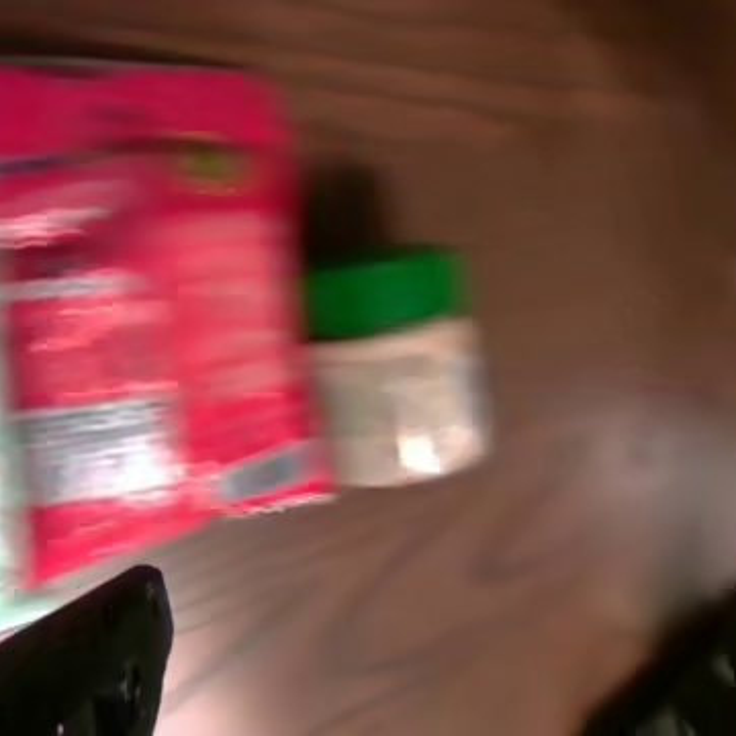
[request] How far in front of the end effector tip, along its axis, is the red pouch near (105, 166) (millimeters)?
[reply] Approx. 134 millimeters.
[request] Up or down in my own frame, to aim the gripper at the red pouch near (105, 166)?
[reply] Move up.
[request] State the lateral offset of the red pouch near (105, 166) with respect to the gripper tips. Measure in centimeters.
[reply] 10 centimeters left, more or less.
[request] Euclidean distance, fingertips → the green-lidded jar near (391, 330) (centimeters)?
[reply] I'd put it at 14 centimeters.
